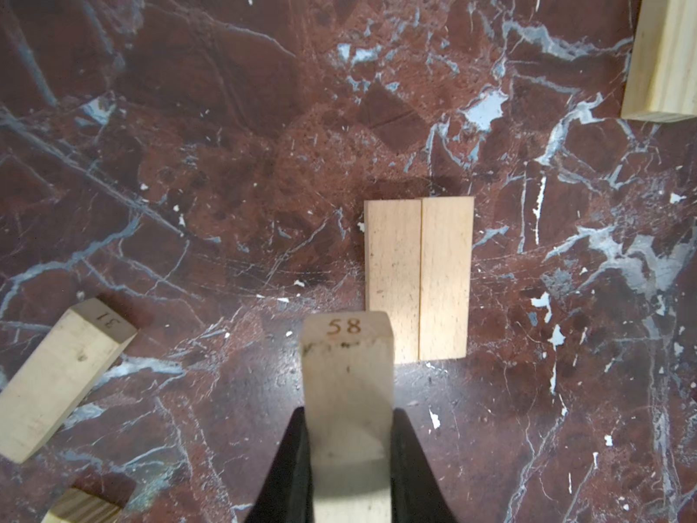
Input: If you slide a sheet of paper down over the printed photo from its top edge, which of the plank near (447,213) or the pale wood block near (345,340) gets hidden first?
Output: the plank
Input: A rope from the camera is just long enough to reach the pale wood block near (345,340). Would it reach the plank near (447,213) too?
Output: no
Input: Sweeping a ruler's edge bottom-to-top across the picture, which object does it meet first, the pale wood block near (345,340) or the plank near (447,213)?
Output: the pale wood block
